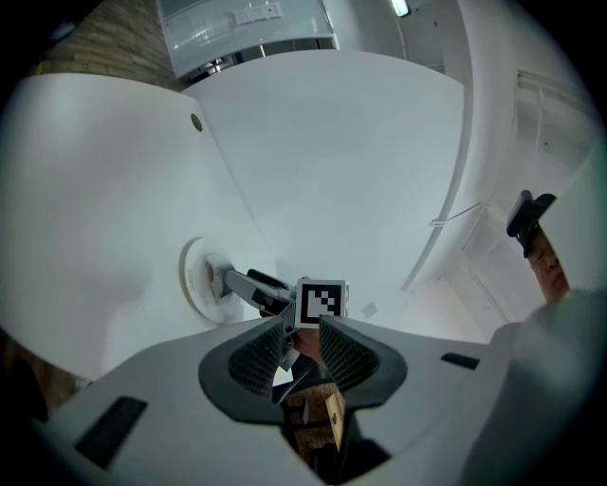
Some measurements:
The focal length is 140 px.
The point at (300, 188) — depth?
63.6 centimetres

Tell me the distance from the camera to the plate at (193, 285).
19.6 centimetres

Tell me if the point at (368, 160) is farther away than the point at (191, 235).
Yes

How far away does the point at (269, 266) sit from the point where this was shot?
72.7 centimetres

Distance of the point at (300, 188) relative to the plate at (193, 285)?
57.1 centimetres

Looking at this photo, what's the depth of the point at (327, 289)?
18.8 centimetres

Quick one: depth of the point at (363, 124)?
49.0 centimetres

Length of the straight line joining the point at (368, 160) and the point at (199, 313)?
82.2 centimetres

